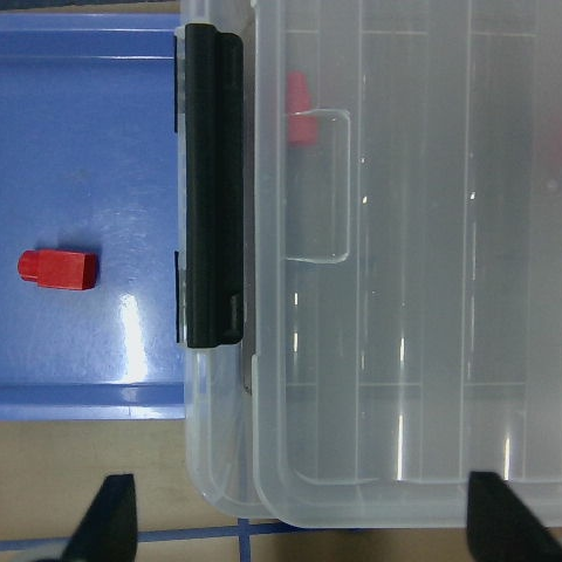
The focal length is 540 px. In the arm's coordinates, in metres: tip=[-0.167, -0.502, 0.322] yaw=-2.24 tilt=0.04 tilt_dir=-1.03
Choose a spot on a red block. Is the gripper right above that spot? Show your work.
Red block: pixel (53, 268)
Spot straight below the gripper: (271, 324)
Offset right in the picture: about -0.182 m
Offset up in the picture: about 0.053 m
Picture right, in the arm's axes = (cos(yaw), sin(yaw)) = (cos(-2.24), sin(-2.24)) = (-0.620, -0.784)
Picture up, in the arm's axes = (-sin(yaw), cos(yaw)) = (0.784, -0.620)
Move = offset right * picture right + offset up * picture up = -0.182 * (-0.620, -0.784) + 0.053 * (0.784, -0.620) = (0.154, 0.110) m
Goal = tip + move = (-0.167, -0.502) + (0.154, 0.110) = (-0.013, -0.392) m
Distance to move = sqrt(0.154^2 + 0.110^2) = 0.189 m
Lined up (within 0.02 m)? 0.189 >= 0.02, so no
